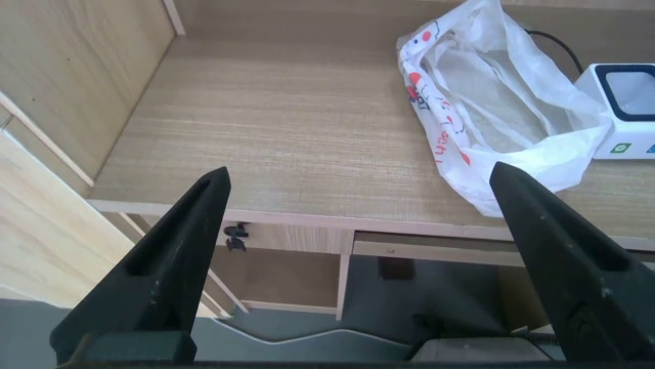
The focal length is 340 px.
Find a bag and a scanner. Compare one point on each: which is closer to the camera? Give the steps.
Bag: pixel (491, 103), depth ≈ 47.8 cm
Scanner: pixel (625, 97), depth ≈ 41.1 cm
Depths: 41.1 < 47.8
Closer to the camera: scanner
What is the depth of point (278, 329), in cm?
98.2
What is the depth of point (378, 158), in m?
0.428
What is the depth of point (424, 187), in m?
0.405
